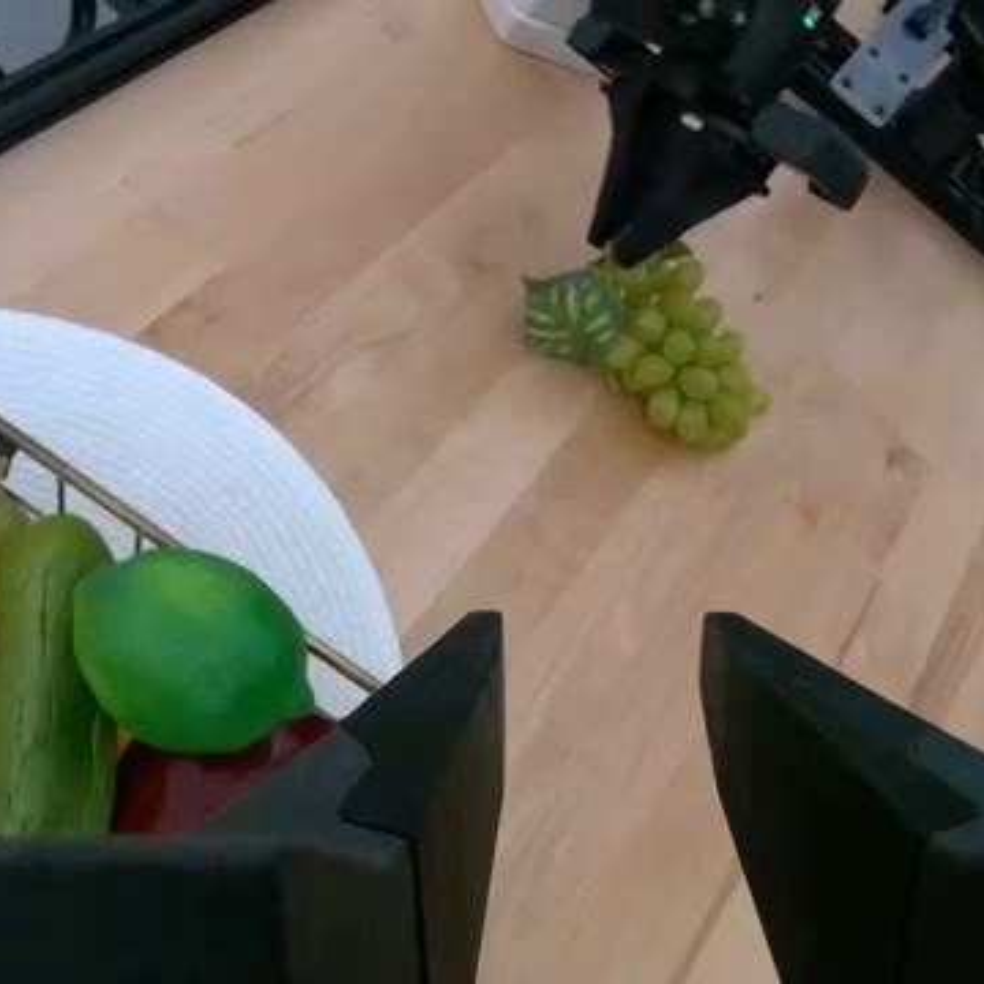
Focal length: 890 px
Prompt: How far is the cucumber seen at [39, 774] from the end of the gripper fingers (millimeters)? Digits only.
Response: 190

